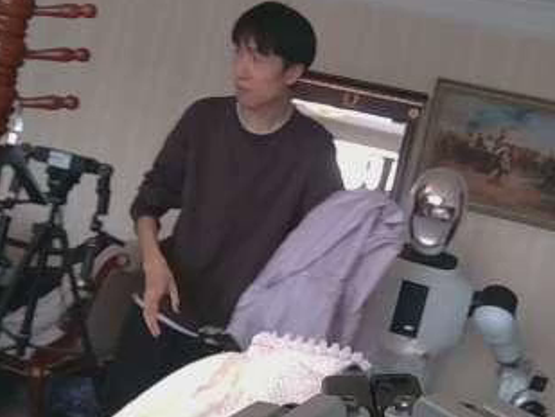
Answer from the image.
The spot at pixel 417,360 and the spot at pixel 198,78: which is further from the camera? the spot at pixel 198,78
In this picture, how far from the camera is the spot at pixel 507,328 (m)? 1.75 m
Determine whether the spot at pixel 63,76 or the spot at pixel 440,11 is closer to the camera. the spot at pixel 440,11
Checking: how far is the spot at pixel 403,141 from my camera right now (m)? 3.47 m
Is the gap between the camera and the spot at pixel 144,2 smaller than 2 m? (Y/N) N
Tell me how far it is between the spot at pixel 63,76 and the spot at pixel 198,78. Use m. 0.79 m
